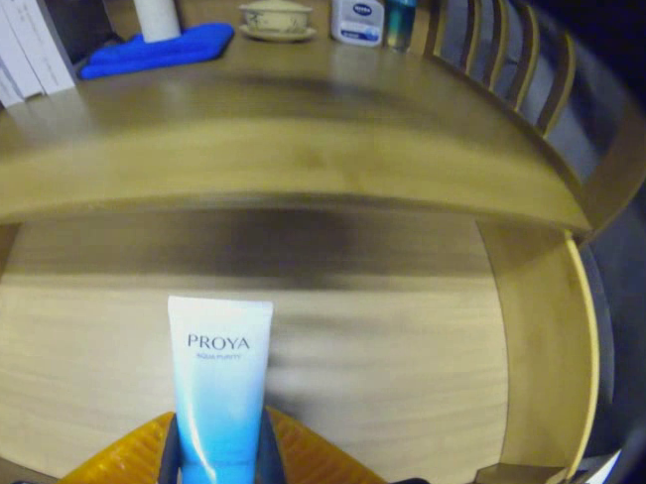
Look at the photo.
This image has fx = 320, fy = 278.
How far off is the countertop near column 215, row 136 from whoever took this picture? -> Roughly 15.9 cm.
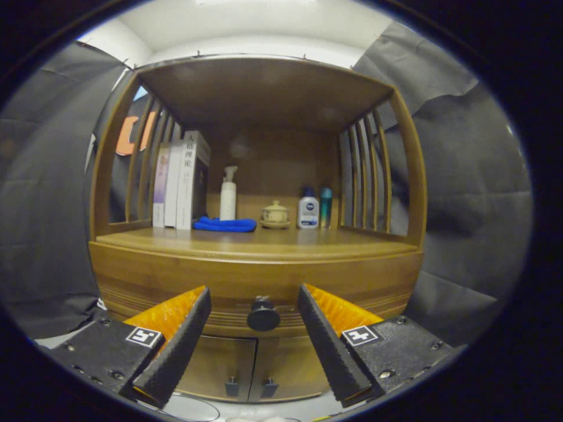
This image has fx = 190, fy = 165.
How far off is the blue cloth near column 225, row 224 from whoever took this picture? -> Roughly 41.4 cm.
